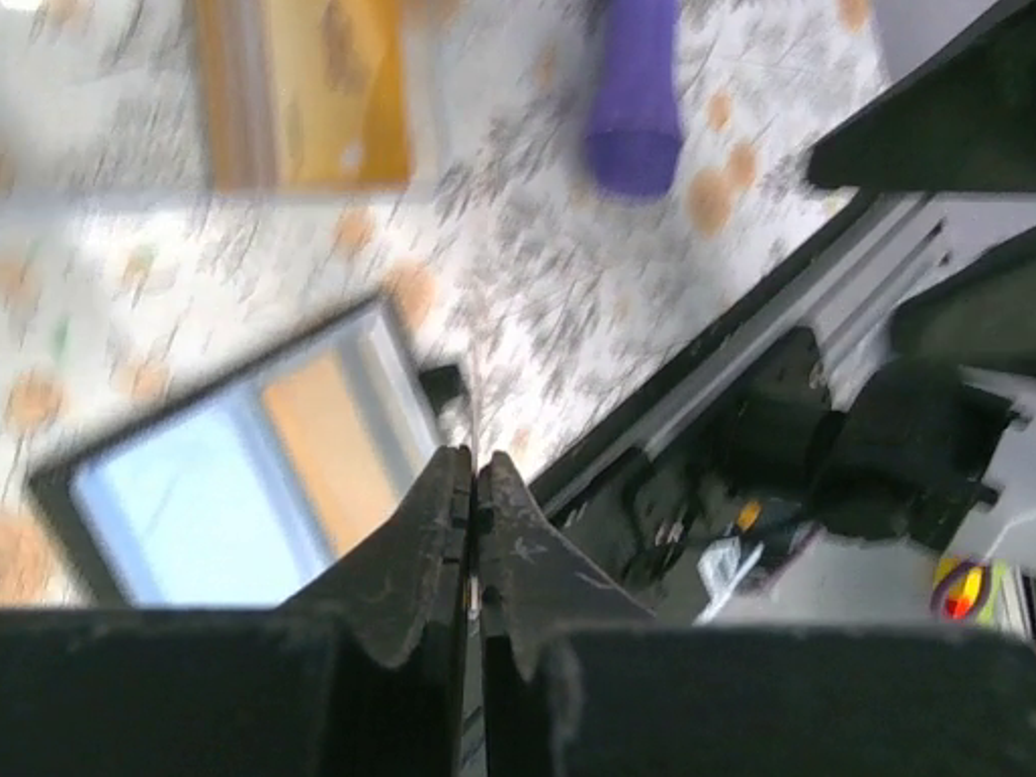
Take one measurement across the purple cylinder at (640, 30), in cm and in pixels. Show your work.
True size ≈ 3.9 cm
Edge pixels: (597, 30), (676, 31)
Size in the image = √((676 − 597)² + (31 − 30)²) = 79 px
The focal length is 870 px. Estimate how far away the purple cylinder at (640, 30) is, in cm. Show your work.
Distance = focal length × true size / size in the image = 870 × 3.9 / 79 = 42.9 cm
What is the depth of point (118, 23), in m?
0.302
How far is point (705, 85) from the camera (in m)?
0.507
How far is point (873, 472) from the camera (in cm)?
42.0
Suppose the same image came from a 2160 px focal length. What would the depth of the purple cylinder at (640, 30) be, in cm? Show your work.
Distance = focal length × true size / size in the image = 2160 × 3.9 / 79 = 106.6 cm
